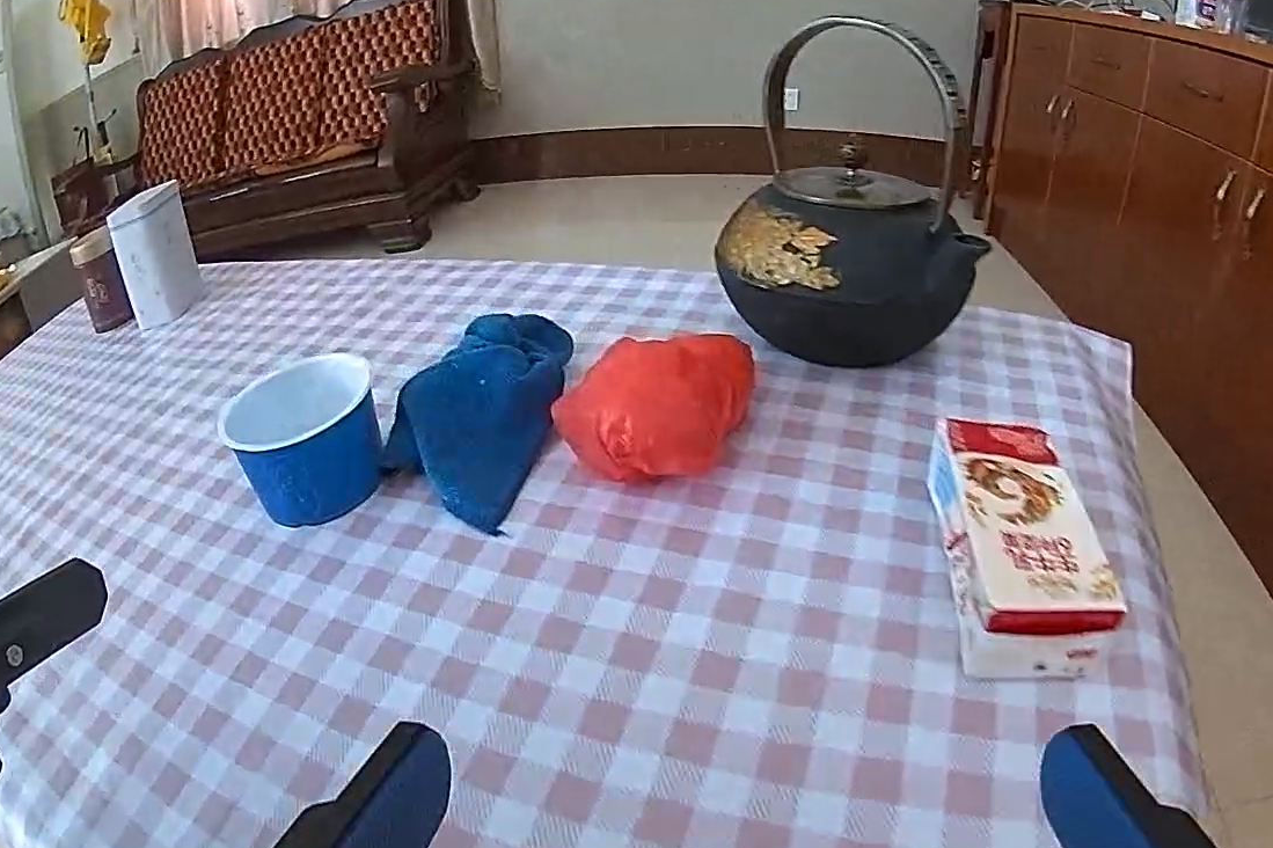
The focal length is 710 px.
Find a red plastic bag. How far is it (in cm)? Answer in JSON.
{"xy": [661, 407], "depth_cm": 27.0}
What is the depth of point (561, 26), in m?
2.006
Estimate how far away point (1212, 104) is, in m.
0.867
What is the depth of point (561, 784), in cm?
20.0
